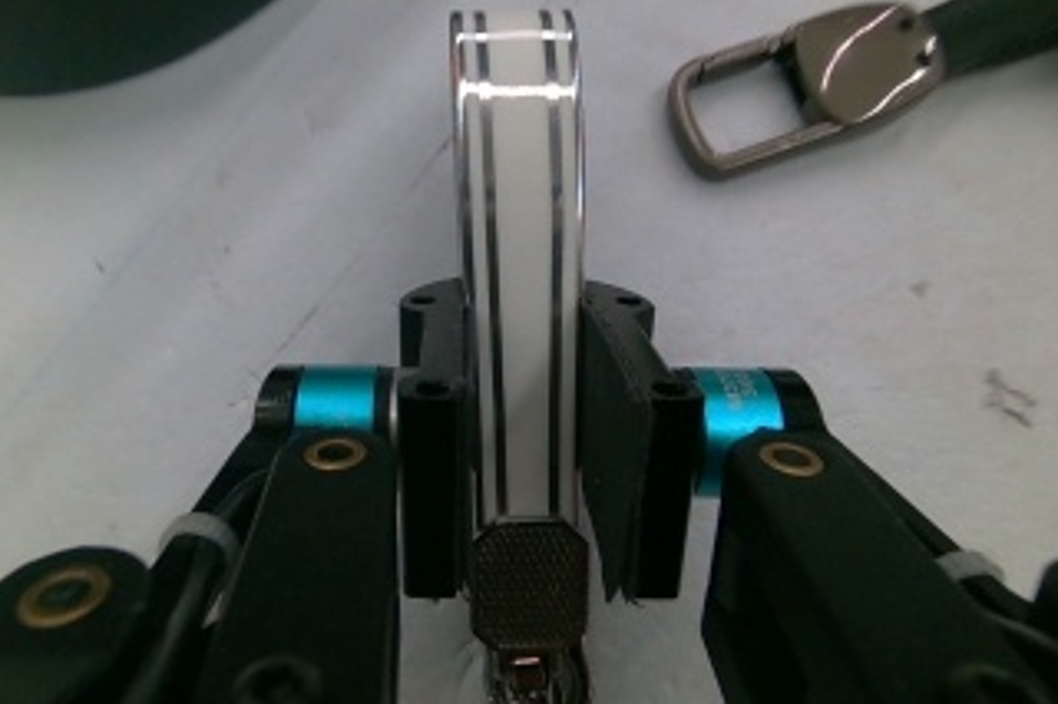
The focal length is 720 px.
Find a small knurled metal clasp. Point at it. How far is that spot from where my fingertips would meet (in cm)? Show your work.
Where the fingertips would meet: pixel (511, 355), depth ≈ 11.4 cm
Small knurled metal clasp: pixel (861, 61), depth ≈ 11.7 cm
Ahead = object depth − fingertip depth = 11.7 − 11.4 = 0.3 cm
Right of the fingertips ≈ 5.8 cm
Down from the fingertips ≈ -4.8 cm
Straight-line distance = √(ahead² + right² + down²) = √(0.3² + 5.8² + (-4.8)²) = 7.5 cm
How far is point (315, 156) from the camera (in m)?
0.134
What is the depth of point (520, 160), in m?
0.087
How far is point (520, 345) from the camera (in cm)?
8.9
